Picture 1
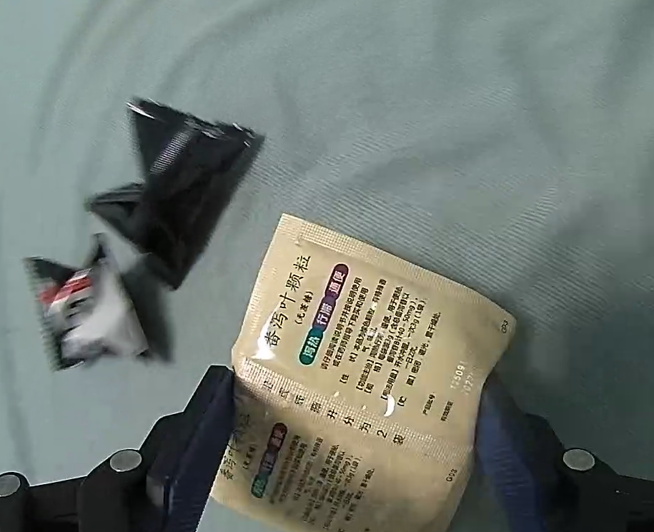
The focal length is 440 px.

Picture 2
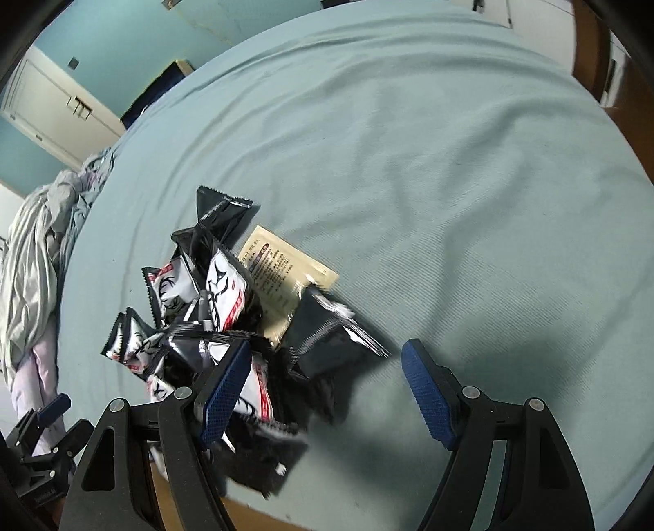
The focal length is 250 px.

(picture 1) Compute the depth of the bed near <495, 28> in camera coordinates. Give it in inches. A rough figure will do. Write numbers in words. five inches
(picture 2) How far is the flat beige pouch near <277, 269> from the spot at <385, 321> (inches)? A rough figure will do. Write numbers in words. three inches
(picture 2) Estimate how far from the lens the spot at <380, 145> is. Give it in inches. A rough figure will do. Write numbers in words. seven inches
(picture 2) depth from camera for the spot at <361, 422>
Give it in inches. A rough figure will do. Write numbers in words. five inches
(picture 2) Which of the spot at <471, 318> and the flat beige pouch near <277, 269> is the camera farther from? the flat beige pouch near <277, 269>
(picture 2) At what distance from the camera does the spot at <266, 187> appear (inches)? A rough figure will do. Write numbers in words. eight inches
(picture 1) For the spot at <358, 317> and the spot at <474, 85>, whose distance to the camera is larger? the spot at <474, 85>
